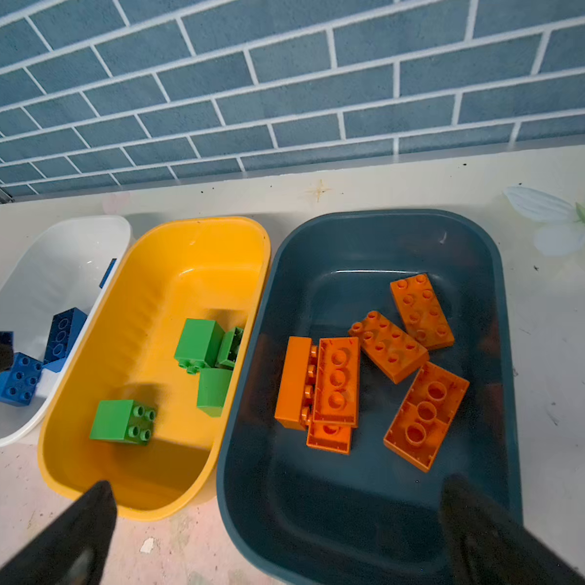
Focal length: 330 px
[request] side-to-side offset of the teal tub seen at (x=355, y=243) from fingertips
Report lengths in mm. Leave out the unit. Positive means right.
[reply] 77
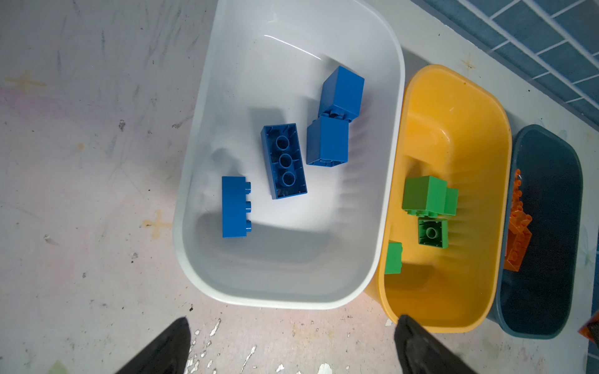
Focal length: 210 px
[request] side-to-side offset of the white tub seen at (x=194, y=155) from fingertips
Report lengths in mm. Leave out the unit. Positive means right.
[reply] -62
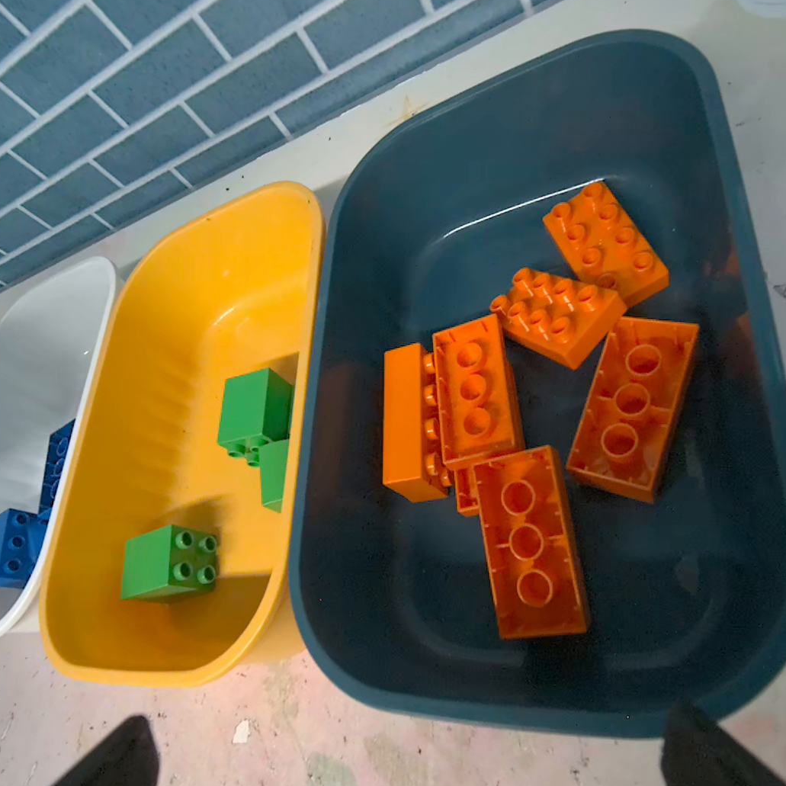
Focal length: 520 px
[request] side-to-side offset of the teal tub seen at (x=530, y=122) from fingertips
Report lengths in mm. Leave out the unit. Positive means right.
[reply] 63
